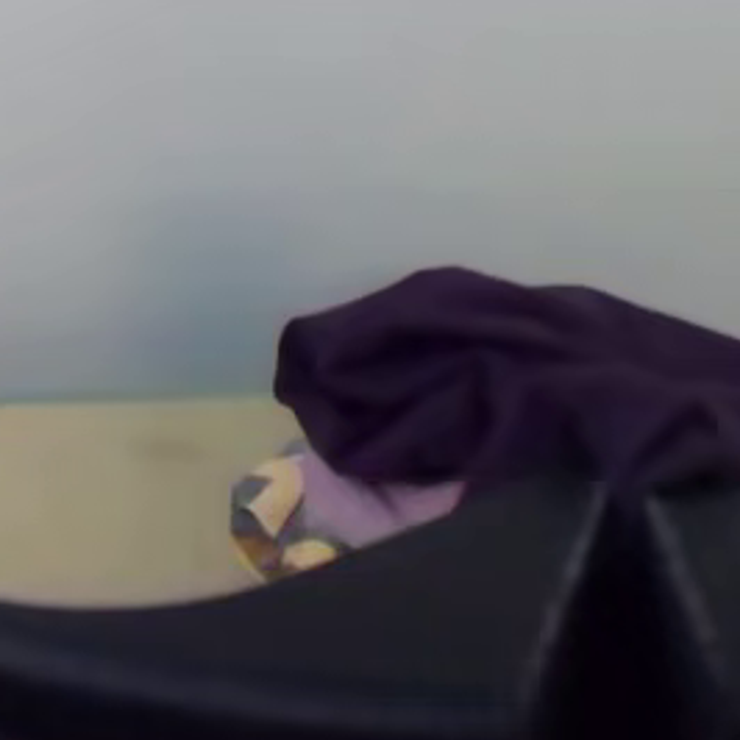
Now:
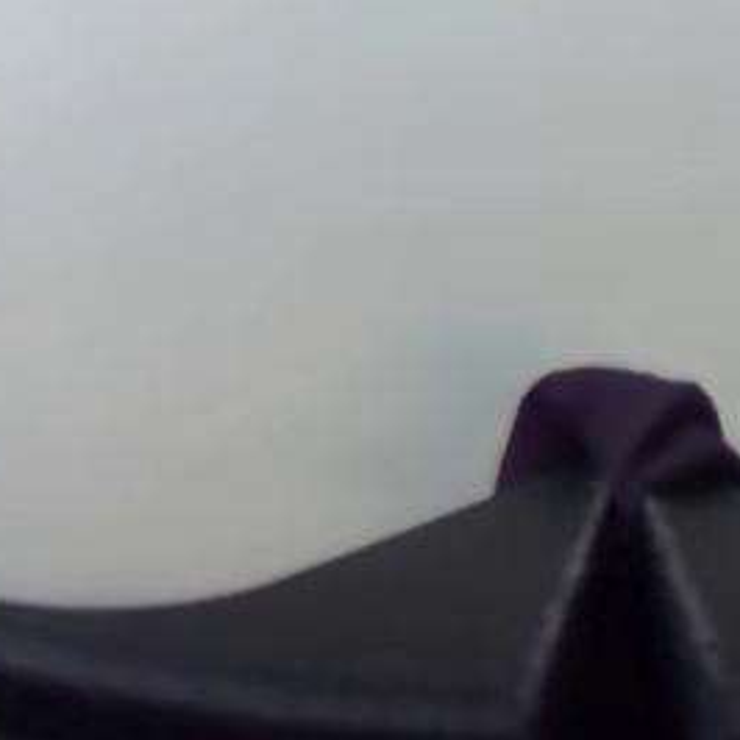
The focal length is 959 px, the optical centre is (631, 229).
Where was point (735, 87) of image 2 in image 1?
out of view
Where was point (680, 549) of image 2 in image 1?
on the gripper
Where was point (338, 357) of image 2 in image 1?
out of view
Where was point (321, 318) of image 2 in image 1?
out of view
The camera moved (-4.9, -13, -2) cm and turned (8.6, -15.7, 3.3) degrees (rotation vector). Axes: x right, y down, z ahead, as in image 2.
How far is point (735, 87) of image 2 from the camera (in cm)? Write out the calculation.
In image 1: out of view, so can't triangulate
Depth ≈ 48.0 cm
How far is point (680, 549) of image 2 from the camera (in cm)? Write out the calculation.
In image 1: it moves with the camera, so can't triangulate
Depth ≈ 6.8 cm
